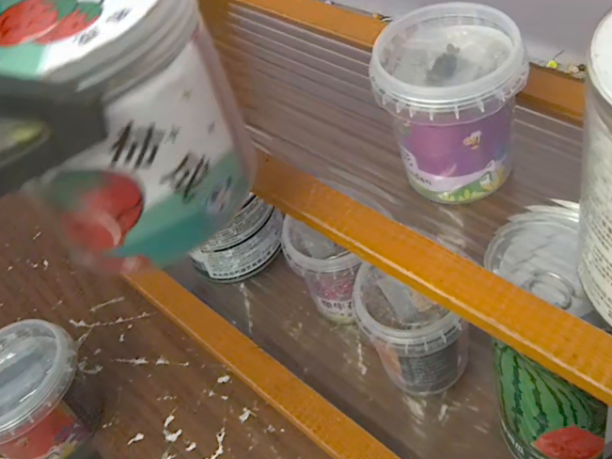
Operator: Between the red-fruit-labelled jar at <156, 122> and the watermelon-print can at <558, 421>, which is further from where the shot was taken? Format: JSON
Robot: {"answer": "watermelon-print can"}
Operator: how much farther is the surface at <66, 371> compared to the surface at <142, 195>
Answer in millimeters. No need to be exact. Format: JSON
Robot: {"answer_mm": 195}
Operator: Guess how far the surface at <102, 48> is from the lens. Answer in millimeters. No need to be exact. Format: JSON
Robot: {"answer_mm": 194}
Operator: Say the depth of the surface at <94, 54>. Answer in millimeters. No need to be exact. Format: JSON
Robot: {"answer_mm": 194}
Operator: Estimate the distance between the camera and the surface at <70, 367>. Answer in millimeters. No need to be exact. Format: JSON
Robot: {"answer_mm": 420}
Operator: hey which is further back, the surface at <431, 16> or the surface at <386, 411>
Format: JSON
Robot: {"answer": "surface at <386, 411>"}
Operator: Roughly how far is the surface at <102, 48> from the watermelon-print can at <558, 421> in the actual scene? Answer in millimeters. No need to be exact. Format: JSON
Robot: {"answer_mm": 242}
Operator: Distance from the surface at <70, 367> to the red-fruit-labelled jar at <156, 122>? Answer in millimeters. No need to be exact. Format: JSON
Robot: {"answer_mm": 250}
